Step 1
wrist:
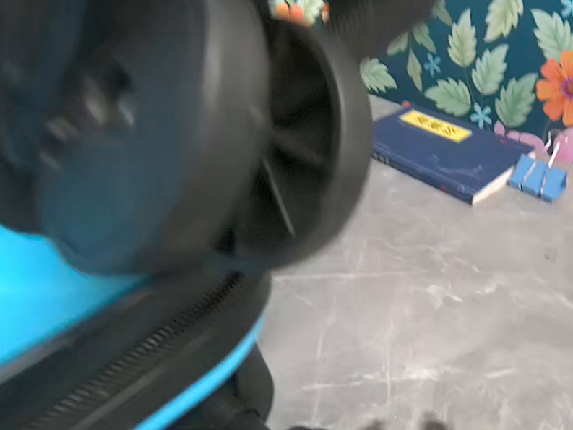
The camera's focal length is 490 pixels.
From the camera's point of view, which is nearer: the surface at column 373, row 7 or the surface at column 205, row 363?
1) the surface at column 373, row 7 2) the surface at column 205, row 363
1
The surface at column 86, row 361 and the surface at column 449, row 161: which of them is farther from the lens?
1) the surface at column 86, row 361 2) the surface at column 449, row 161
2
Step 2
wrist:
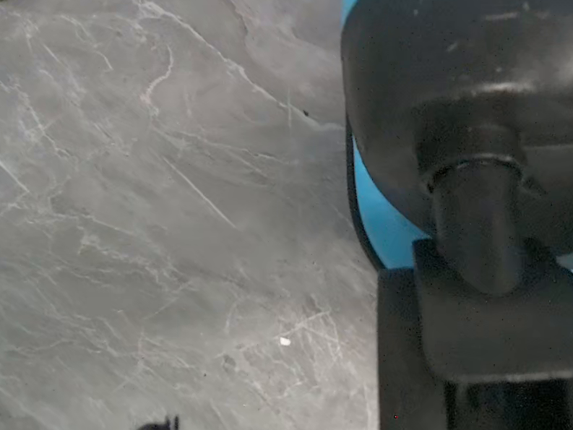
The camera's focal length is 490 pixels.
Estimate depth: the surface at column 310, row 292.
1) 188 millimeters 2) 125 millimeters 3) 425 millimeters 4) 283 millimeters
4
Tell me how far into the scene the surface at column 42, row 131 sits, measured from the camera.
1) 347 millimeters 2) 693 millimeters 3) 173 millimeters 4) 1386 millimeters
1
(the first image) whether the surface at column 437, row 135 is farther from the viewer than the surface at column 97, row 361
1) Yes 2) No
1
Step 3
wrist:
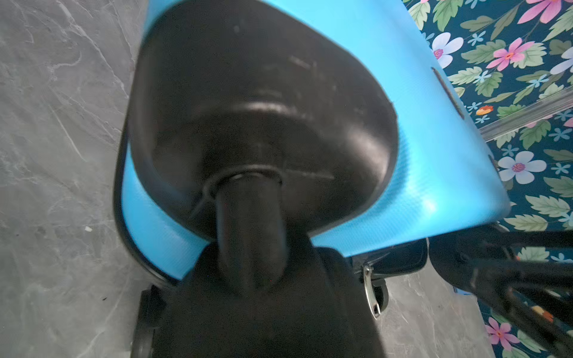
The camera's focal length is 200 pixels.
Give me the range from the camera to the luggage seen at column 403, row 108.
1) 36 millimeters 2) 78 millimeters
2
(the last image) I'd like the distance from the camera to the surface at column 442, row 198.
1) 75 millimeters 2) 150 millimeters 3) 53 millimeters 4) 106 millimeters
1
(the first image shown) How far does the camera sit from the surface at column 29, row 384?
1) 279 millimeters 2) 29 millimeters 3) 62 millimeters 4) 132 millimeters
4
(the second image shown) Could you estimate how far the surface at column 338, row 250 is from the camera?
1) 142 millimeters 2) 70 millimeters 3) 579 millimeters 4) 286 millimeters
4
